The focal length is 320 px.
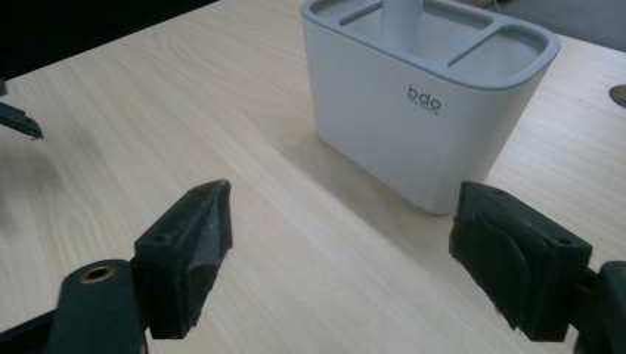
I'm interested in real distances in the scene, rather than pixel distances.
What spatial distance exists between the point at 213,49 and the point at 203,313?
33.3 cm

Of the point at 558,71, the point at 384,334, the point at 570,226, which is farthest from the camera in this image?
the point at 558,71

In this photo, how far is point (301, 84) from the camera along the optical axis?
34.8 centimetres

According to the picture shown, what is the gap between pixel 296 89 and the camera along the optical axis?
344mm

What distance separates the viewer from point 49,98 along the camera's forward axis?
0.37m

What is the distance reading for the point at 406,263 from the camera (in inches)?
8.36

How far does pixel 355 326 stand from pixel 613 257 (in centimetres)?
17.4

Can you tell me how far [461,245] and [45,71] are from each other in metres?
0.52

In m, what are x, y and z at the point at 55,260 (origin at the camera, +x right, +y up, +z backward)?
(-0.185, -0.060, -0.230)

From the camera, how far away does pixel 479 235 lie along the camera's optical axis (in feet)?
0.28

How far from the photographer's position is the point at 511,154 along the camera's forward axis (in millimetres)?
268

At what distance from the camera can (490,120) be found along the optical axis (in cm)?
16.0

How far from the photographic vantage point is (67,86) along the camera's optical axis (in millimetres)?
380

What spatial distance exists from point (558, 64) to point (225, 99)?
0.36 meters

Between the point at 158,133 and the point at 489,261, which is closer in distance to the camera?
the point at 489,261

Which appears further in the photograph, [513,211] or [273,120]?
[273,120]

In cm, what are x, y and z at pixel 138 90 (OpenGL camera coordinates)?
(-19.8, 9.8, -36.3)

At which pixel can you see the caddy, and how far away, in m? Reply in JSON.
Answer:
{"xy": [434, 103], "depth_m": 0.165}
